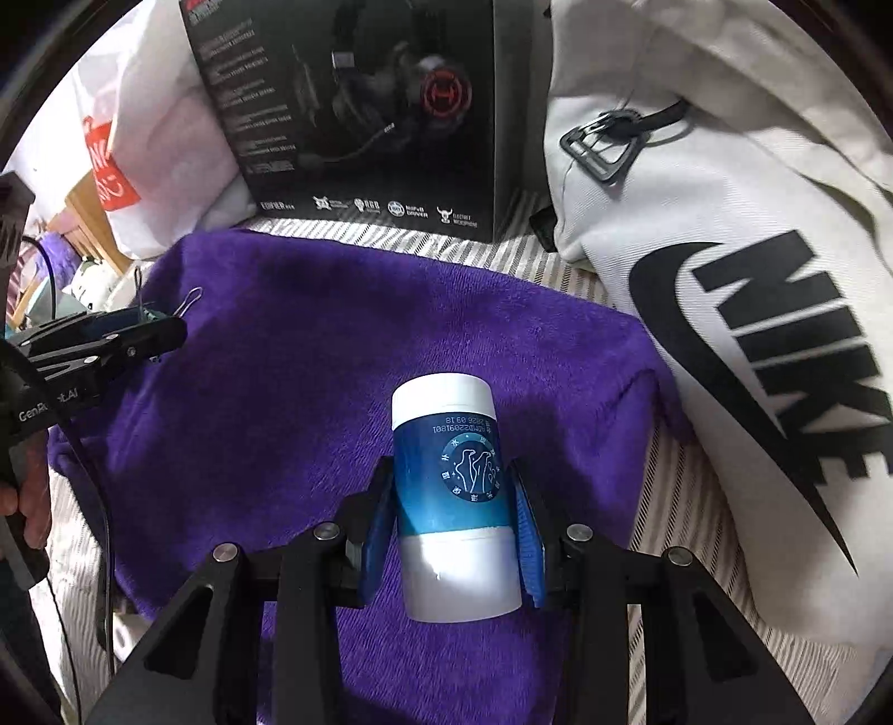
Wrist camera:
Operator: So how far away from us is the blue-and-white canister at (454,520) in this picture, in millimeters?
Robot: Relative to the camera, the blue-and-white canister at (454,520) sits at a depth of 86 mm.
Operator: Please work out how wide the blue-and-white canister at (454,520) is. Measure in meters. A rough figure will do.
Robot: A gripper closing on the blue-and-white canister at (454,520) needs an opening of about 0.03 m.
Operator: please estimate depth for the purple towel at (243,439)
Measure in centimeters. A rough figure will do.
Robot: Seen from the camera, the purple towel at (243,439) lies at a depth of 15 cm.
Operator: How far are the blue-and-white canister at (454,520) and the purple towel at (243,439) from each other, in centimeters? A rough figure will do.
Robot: The estimated distance from the purple towel at (243,439) to the blue-and-white canister at (454,520) is 12 cm.
